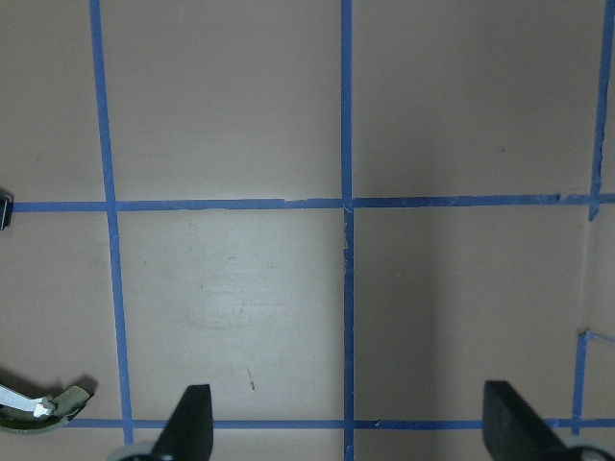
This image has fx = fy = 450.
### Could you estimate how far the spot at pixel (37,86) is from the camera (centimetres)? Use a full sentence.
The distance from the camera to the spot at pixel (37,86) is 44.0 cm.

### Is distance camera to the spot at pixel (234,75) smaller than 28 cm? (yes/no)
no

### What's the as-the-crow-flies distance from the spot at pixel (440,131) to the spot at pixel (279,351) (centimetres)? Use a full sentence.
The 3D distance between the spot at pixel (440,131) and the spot at pixel (279,351) comes to 27.9 cm.

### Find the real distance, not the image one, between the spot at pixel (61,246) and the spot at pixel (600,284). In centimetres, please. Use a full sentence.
In the real scene, the spot at pixel (61,246) and the spot at pixel (600,284) are separated by 55.3 cm, point to point.

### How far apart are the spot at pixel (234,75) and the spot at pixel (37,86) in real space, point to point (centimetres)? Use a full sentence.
From the spot at pixel (234,75) to the spot at pixel (37,86) it is 19.7 cm.

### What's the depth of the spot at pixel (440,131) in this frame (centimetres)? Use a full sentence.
The image puts the spot at pixel (440,131) at a depth of 43.3 cm.

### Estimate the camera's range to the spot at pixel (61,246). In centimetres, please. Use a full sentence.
The distance from the camera to the spot at pixel (61,246) is 46.2 cm.

